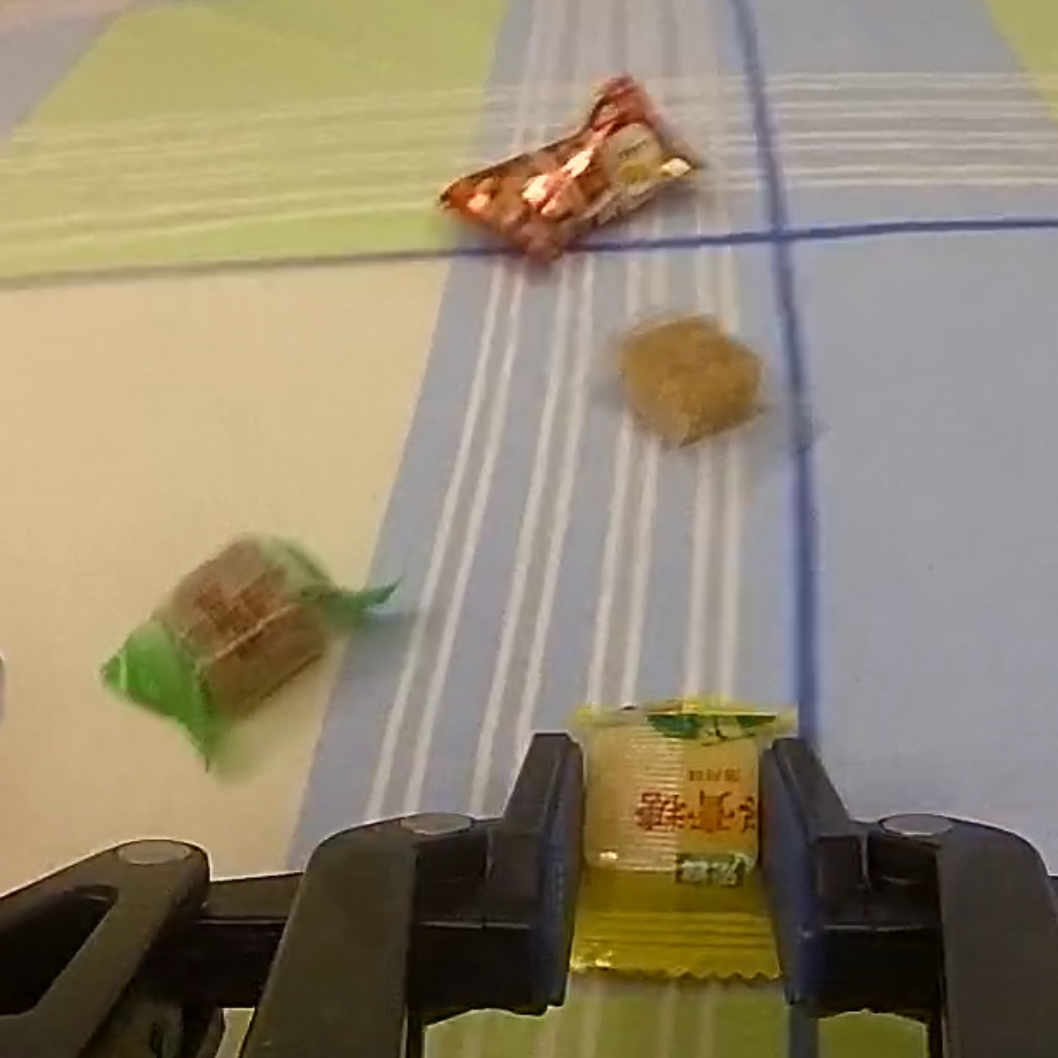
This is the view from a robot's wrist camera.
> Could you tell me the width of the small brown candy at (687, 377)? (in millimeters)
25
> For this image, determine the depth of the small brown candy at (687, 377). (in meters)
0.232
